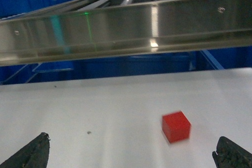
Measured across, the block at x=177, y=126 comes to 4.9 centimeters.
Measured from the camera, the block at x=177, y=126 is 31.9 centimeters away.
